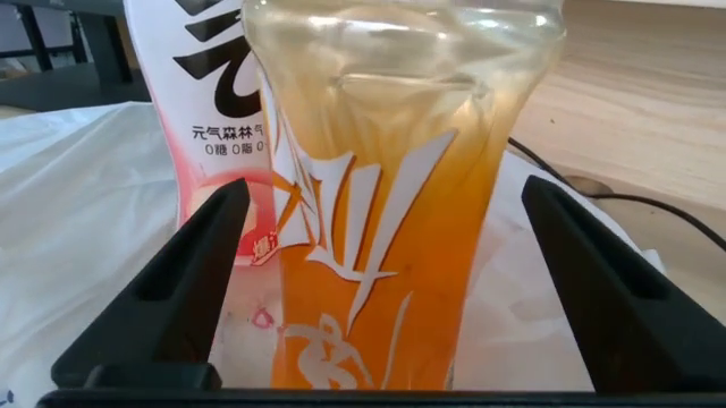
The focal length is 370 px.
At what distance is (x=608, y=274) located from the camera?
0.274 feet

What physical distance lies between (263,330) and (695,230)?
1.130 ft

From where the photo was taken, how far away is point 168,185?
0.221 m

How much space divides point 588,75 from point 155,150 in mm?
362

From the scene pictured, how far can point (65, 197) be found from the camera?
0.625 feet

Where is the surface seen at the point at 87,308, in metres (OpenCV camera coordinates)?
(-0.131, 0.052, 0.178)

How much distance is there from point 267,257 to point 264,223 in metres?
0.018

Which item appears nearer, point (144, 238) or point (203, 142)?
point (203, 142)

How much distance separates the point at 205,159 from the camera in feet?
0.458

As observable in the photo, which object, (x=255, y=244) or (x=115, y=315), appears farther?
(x=255, y=244)

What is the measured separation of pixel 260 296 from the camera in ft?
0.598

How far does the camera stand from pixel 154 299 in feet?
0.258

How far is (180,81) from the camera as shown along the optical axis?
0.399 feet

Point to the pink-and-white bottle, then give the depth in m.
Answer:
(199, 113), 0.129 m

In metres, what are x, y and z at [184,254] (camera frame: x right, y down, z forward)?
(-0.042, 0.013, 0.090)

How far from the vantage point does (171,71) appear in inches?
4.72

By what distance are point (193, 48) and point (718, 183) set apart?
0.426 meters

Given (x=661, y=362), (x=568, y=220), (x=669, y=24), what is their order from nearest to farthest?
(x=661, y=362) < (x=568, y=220) < (x=669, y=24)

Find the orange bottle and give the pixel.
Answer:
(386, 227)
